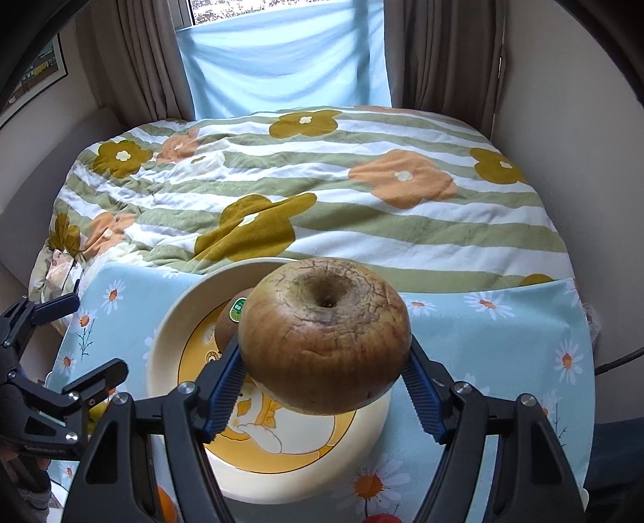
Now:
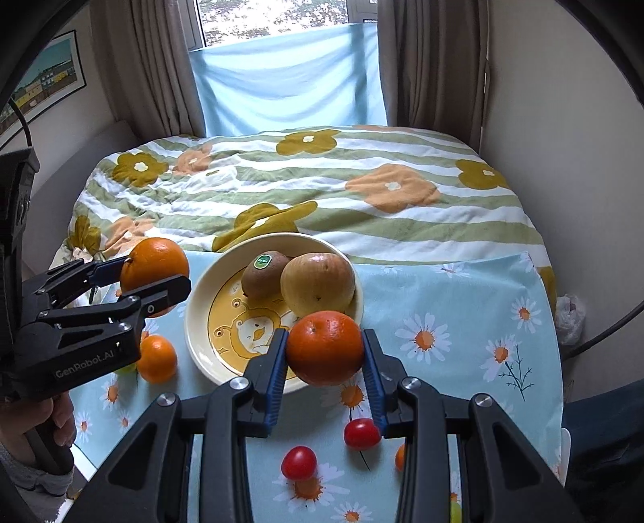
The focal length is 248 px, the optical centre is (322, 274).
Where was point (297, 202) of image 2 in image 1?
[292, 193]
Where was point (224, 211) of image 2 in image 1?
[209, 205]
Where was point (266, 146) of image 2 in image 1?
[258, 128]
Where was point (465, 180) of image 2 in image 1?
[482, 172]
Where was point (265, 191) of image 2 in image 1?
[255, 180]
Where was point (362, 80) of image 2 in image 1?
[365, 58]
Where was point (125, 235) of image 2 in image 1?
[105, 234]
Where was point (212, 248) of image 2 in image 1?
[195, 249]
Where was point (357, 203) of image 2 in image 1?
[363, 196]
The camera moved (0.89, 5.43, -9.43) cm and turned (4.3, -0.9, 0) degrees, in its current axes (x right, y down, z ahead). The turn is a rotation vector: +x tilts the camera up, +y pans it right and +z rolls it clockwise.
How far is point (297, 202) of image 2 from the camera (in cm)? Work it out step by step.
Same point in image 1: (292, 193)
Lens distortion: small
With the camera's turn undone = (292, 193) rotated by (-4.3, 0.9, 0) degrees = (297, 213)
Parallax in y = 213 - 202 = 11 px
Pixels from centre = 213 - 274 = -61 px
Depth = (focal length × move down - pixels from centre × move ahead) / parallax = (248 × 5.43 - (-61) × (-9.43)) / 11 = (1346.64 - 575.23) / 11 = 771.41 / 11 = 70.1 cm
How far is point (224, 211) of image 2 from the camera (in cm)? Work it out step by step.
Same point in image 1: (209, 205)
Lens distortion: too large to triangulate
Depth by eye ≈ 72.4 cm
